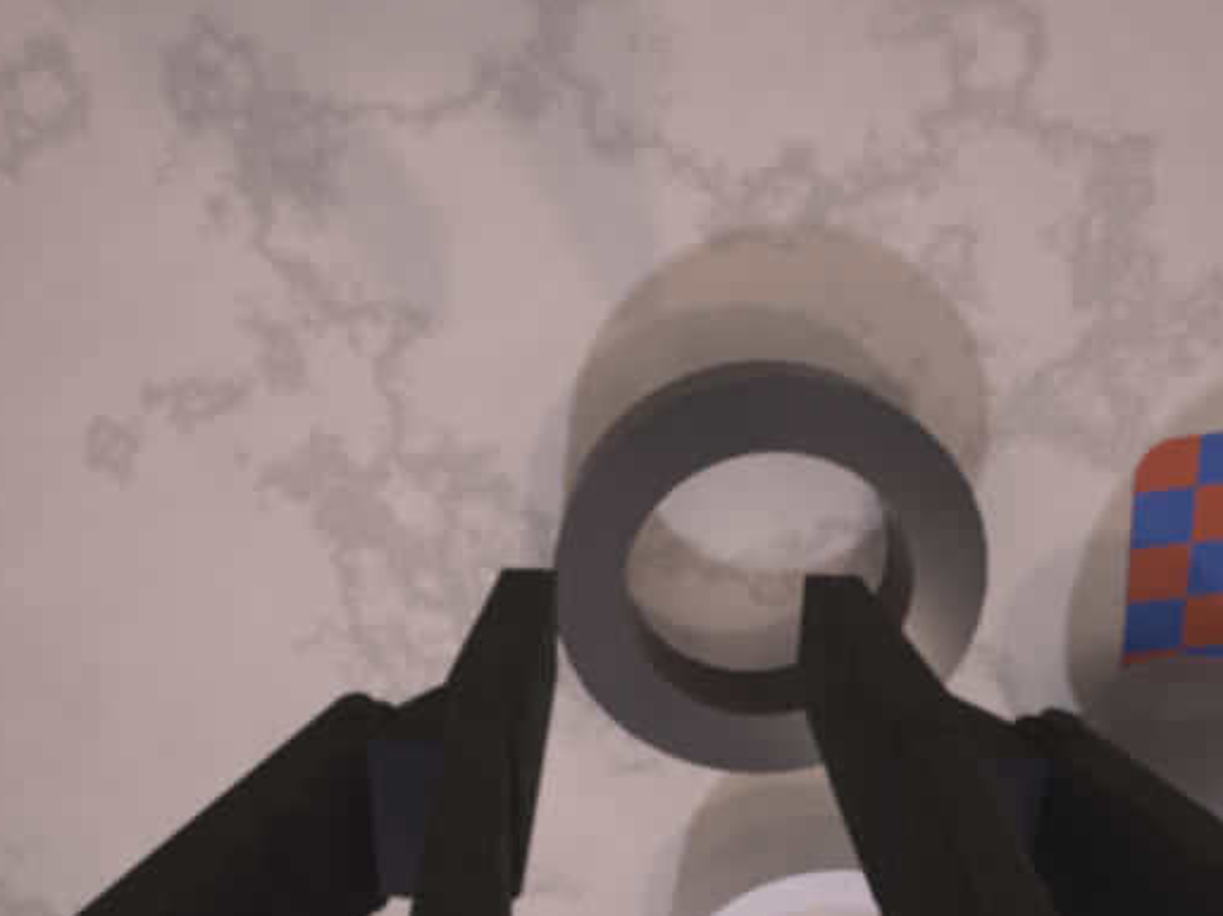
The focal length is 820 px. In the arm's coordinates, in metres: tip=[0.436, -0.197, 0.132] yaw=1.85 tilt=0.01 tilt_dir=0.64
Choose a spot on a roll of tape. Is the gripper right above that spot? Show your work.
Roll of tape: pixel (697, 437)
Where the gripper would land: (659, 478)
Offset right in the image ≈ 0.007 m
Offset up in the image ≈ 0.018 m
Image right, in the arm's axes = (cos(yaw), sin(yaw)) = (cos(1.85), sin(1.85)) = (-0.276, 0.961)
Image up, in the arm's axes = (-sin(yaw), cos(yaw)) = (-0.961, -0.276)
Move = offset right × image right + offset up × image up = 0.007 × (-0.276, 0.961) + 0.018 × (-0.961, -0.276) = (-0.019, 0.002) m
Target = tip + move = (0.436, -0.197) + (-0.019, 0.002) = (0.417, -0.195) m
Length of the move = √((-0.019)² + 0.002²) = 0.019 m
Lined up (within 0.02 m)? 0.019 < 0.02, so yes
